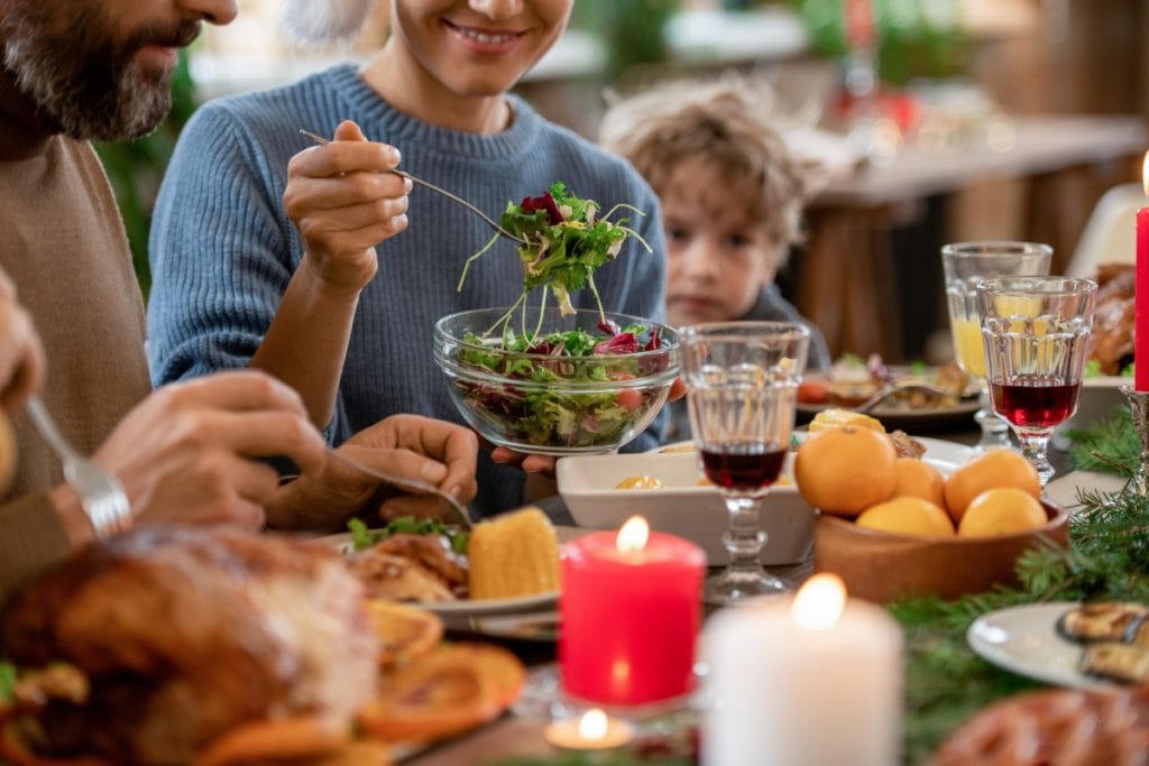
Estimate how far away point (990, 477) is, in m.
1.595
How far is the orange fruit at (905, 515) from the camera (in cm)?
155.6
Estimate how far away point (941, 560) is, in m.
1.537
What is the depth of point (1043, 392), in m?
1.740
